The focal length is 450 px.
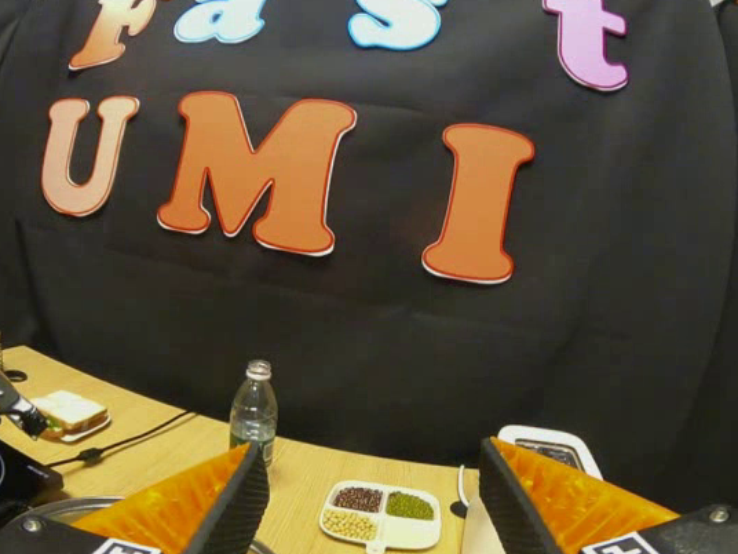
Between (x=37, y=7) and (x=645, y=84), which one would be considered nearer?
(x=645, y=84)

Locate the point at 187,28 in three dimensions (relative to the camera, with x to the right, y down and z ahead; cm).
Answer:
(-35.9, -57.0, 73.2)

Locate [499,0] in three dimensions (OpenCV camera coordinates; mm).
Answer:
(233, -557, 644)

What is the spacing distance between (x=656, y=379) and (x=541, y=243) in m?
0.348

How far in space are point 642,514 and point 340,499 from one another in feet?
1.757

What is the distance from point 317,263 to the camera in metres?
0.730

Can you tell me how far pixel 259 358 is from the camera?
76.0 cm

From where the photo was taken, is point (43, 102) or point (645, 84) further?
point (43, 102)

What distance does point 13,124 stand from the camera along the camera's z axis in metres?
0.811

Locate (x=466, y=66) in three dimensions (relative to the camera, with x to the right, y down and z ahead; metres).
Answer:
(0.161, -0.393, 0.665)

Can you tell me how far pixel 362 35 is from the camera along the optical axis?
68.3cm

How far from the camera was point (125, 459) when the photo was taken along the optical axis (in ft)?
1.787

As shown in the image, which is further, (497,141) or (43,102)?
(43,102)

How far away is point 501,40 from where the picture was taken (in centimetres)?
65.1

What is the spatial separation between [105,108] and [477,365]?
91.6 cm

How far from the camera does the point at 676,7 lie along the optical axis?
594 mm

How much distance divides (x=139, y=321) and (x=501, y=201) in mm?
698

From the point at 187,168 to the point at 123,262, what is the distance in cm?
24.5

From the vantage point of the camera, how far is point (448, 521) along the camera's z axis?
0.521 meters

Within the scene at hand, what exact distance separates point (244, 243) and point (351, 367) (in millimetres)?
297

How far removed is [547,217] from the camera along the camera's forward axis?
2.197 feet
